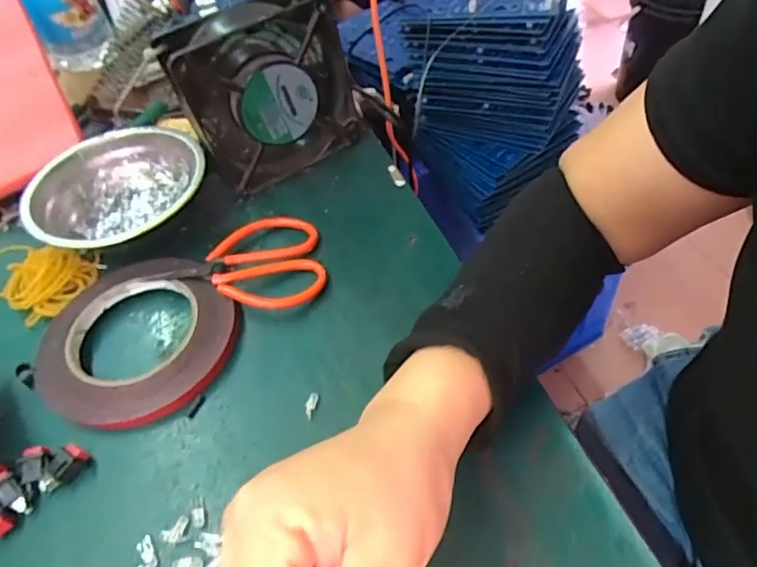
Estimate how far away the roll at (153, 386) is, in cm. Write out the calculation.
Edges: (40, 343), (237, 343)
True size: about 12.9 cm
Size in pixels = 237 - 40 = 197 px
Focal length: about 530 px
Distance = focal length * true size / size in pixels = 530 * 12.9 / 197 = 34.7 cm
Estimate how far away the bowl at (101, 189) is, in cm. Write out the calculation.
Edges: (20, 221), (204, 153)
True size: about 15.2 cm
Size in pixels = sqrt((204 - 20)^2 + (221 - 153)^2) = 196 px
Distance = focal length * true size / size in pixels = 530 * 15.2 / 196 = 41.1 cm
